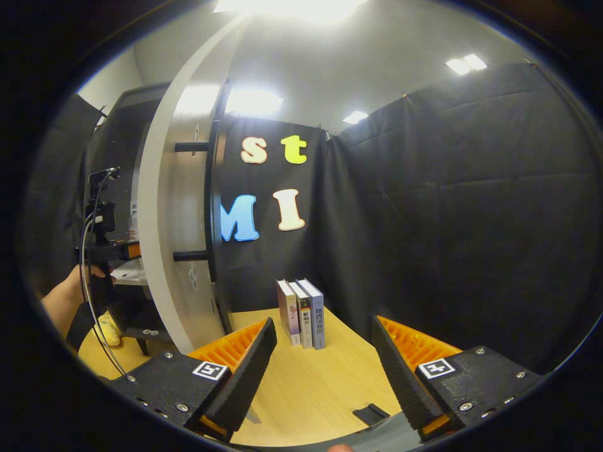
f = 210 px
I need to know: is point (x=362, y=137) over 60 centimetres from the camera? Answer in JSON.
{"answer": true}
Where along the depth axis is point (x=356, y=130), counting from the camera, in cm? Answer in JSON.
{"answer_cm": 106.3}
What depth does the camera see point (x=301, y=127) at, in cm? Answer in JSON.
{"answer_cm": 130.5}
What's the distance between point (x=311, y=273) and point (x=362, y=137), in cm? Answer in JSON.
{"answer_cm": 94.0}
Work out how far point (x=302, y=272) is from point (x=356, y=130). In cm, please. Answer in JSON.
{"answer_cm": 101.0}
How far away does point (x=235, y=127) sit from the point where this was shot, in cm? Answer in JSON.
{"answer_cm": 109.5}
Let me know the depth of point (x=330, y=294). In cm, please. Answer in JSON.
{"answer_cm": 106.3}
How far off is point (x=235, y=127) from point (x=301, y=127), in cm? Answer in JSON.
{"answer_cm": 47.8}
